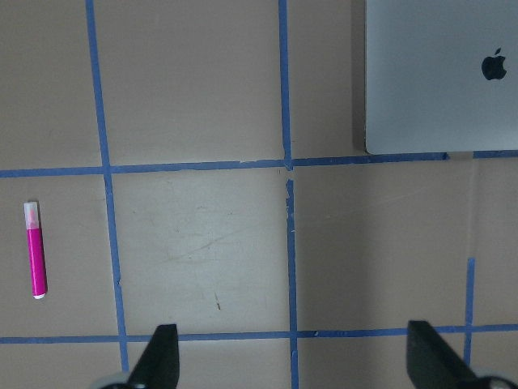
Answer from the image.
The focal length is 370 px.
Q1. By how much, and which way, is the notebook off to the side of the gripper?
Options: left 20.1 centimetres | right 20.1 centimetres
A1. right 20.1 centimetres

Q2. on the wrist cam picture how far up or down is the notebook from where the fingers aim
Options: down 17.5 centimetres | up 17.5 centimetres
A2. up 17.5 centimetres

